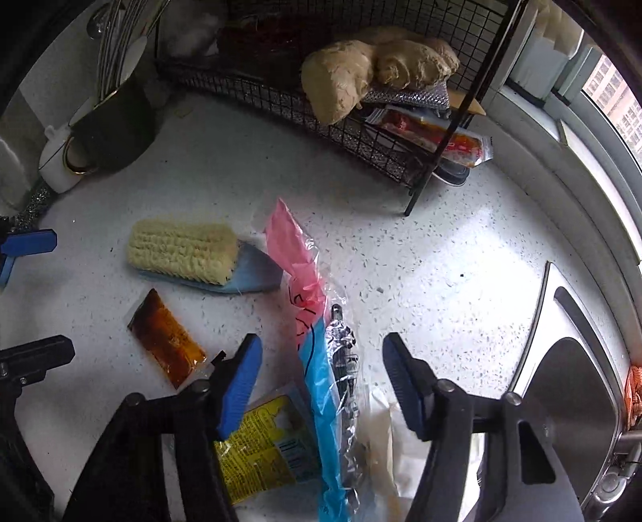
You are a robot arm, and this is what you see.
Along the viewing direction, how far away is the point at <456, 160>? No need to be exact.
111mm
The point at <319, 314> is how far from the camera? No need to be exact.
103mm
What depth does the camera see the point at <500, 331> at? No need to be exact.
138mm
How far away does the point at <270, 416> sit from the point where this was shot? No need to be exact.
113mm
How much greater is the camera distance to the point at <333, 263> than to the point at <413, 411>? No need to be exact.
76mm
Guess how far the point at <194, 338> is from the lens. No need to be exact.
128mm
